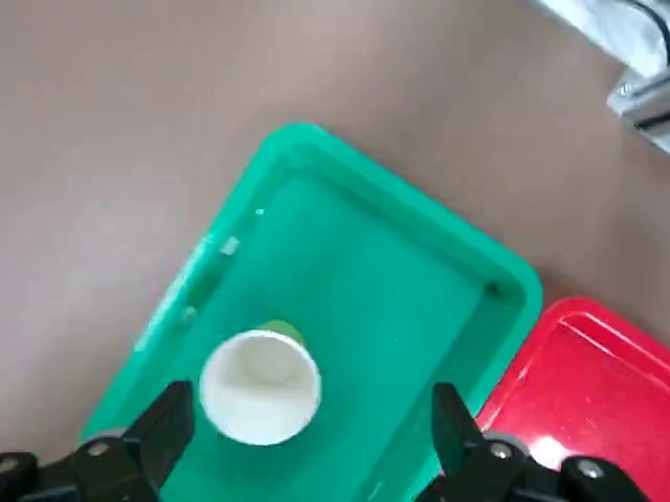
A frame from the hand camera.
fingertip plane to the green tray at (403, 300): 20.1 centimetres.
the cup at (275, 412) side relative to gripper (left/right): Left.
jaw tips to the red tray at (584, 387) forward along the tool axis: 20.1 centimetres.
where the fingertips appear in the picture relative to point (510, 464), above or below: Above.
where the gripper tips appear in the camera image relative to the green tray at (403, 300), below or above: Below.
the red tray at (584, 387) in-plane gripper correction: Right by 22.9 centimetres; down by 9.3 centimetres.
